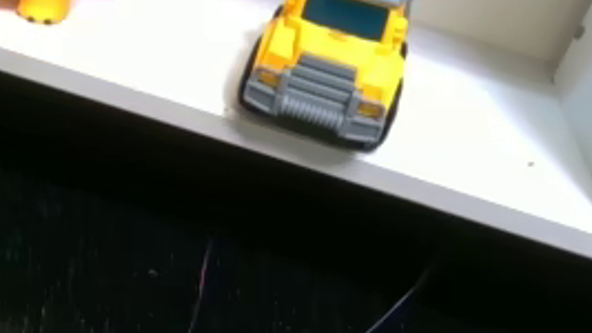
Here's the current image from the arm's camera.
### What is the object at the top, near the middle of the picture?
A yellow toy truck

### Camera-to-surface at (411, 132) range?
Around 34.1 cm.

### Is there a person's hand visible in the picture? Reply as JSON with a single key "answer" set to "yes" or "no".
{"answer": "no"}

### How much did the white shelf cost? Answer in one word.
Unknown

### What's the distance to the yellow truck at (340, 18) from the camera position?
Maybe 28.6 cm.

